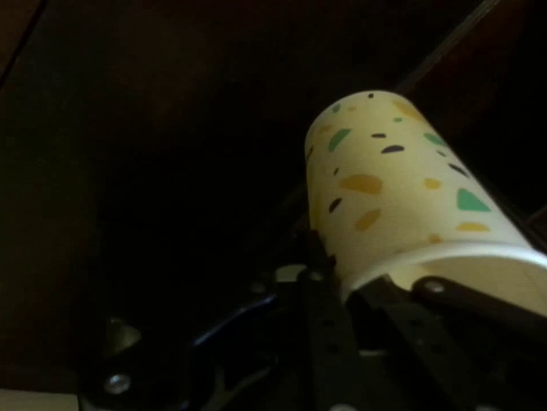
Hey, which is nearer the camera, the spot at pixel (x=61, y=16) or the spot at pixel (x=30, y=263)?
the spot at pixel (x=61, y=16)
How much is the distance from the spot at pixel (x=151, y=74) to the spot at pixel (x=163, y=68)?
approx. 8 millimetres
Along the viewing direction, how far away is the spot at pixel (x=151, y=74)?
approx. 257 millimetres
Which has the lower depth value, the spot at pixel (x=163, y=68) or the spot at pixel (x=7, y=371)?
the spot at pixel (x=163, y=68)
